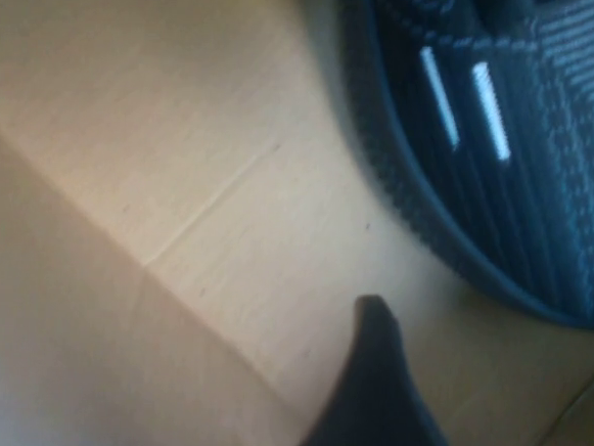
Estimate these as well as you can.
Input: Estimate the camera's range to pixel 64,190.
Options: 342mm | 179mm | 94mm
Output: 179mm
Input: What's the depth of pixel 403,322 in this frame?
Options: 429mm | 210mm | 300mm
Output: 210mm
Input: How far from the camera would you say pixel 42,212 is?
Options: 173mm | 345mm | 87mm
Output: 173mm
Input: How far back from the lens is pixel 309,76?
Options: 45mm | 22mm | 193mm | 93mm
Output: 193mm
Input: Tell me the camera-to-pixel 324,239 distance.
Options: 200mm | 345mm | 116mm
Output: 200mm
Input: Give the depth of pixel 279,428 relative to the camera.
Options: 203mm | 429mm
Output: 203mm
